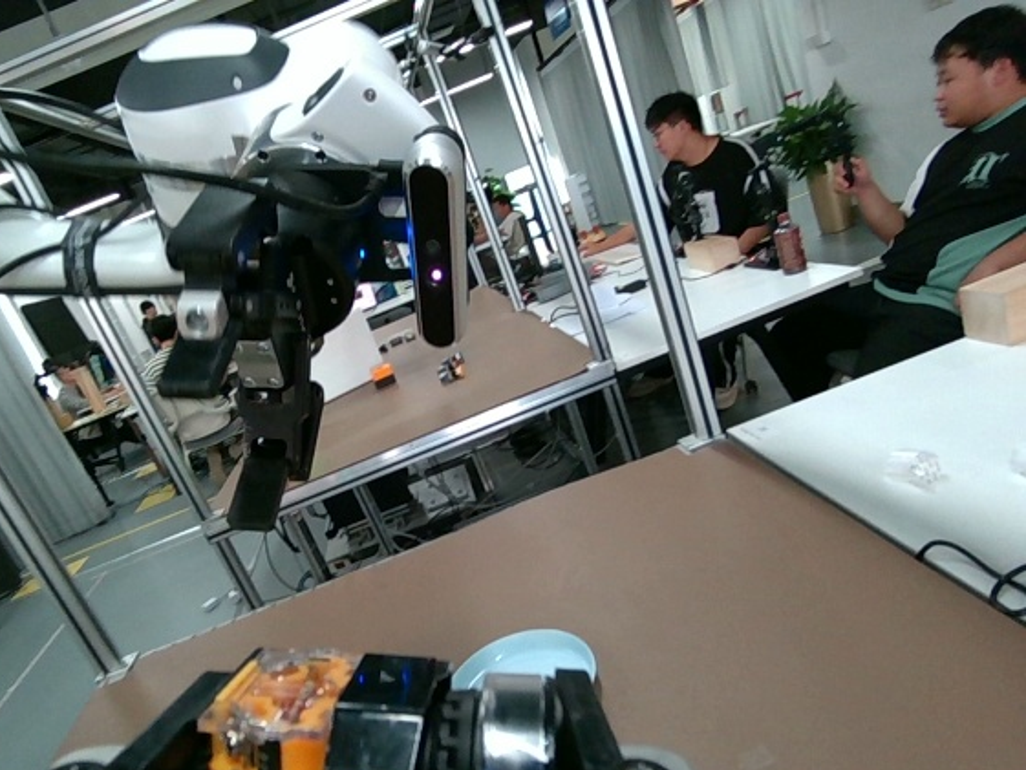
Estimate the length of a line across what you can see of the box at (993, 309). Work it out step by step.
True span: about 10.8 cm
Endpoints: (993, 277), (993, 341)
Span in pixels = 341 - 277 = 64 px
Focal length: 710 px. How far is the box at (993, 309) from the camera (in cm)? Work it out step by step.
Distance = focal length * true span / span in pixels = 710 * 10.8 / 64 = 119.8 cm
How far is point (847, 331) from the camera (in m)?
2.183
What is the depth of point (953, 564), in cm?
76.6
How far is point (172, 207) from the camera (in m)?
0.371
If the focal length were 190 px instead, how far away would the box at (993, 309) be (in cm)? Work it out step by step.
Distance = focal length * true span / span in pixels = 190 * 10.8 / 64 = 32.1 cm
